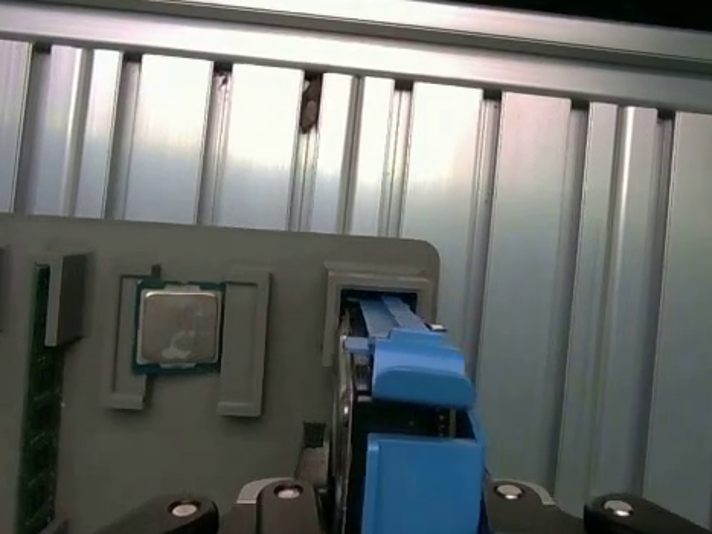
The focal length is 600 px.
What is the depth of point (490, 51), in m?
0.271
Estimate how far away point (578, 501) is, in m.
0.266
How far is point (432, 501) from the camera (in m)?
0.103
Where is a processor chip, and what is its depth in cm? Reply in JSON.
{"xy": [179, 315], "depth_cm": 24.4}
